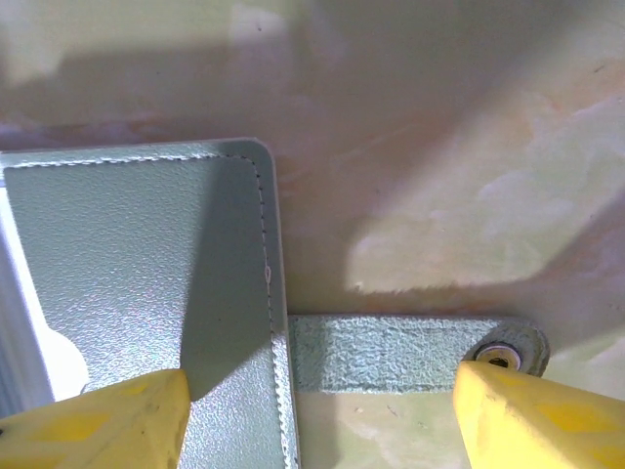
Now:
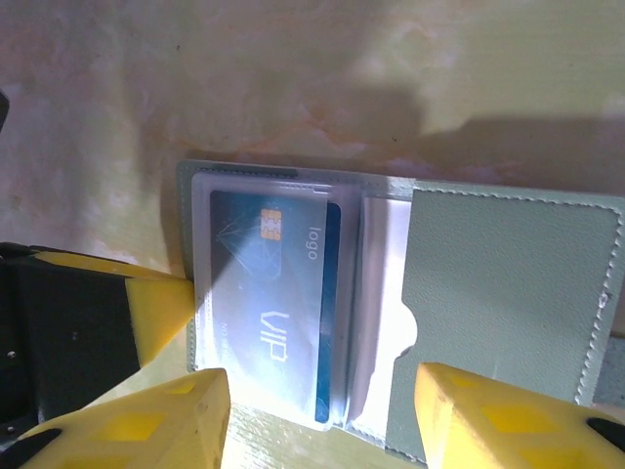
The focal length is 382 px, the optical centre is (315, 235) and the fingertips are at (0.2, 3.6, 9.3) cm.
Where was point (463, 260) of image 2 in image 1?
[101, 257]
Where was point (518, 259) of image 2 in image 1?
[162, 242]
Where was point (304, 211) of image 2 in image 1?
out of view
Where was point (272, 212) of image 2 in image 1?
out of view
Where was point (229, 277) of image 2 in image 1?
out of view
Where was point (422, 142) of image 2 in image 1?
[21, 94]
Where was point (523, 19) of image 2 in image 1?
out of view
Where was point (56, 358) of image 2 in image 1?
out of view
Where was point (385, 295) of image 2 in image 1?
[33, 320]
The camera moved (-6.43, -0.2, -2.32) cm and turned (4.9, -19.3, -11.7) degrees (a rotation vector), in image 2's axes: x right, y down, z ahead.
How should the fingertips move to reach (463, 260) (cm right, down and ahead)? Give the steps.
Same point in image 1: (101, 257)
Lens distortion: small
Corrected for the turn = (101, 257) rotated by (-4.9, 19.3, 11.7) degrees = (244, 259)
Shift in x = 244 − 463 = -219 px
Pixels from centre = 244 − 315 = -71 px
Depth = (focal length × move right − pixels from centre × move ahead) / shift = (382 × (-6.43) − (-71) × (-2.32)) / (-219) = (-2456.26 − 164.72) / (-219) = -2620.98 / (-219) = 12.0 cm
Right of the camera = (x − centre x) × depth / focal length = (463 − 315) × 12.0 / 382 = 4.6 cm
Down from the camera = (y − centre y) × depth / focal length = (260 − 235) × 12.0 / 382 = 0.8 cm
From the fingertips = (right, down, depth) − fingertips = (4.6, 0.8, 12.0) − (0.2, 3.6, 9.3) = (4.4, -2.8, 2.7) cm
Between the fingers? no
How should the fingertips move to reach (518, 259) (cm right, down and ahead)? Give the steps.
Same point in image 1: (162, 242)
Lens distortion: small
Corrected for the turn = (162, 242) rotated by (-4.9, 19.3, 11.7) degrees = (296, 257)
Shift in x = 296 − 518 = -222 px
Pixels from centre = 296 − 315 = -19 px
Depth = (focal length × move right − pixels from centre × move ahead) / shift = (382 × (-6.43) − (-19) × (-2.32)) / (-222) = (-2456.26 − 44.08) / (-222) = -2500.34 / (-222) = 11.3 cm
Right of the camera = (x − centre x) × depth / focal length = (518 − 315) × 11.3 / 382 = 6.0 cm
Down from the camera = (y − centre y) × depth / focal length = (259 − 235) × 11.3 / 382 = 0.7 cm
From the fingertips = (right, down, depth) − fingertips = (6.0, 0.7, 11.3) − (0.2, 3.6, 9.3) = (5.8, -2.9, 2.0) cm
Between the fingers? no
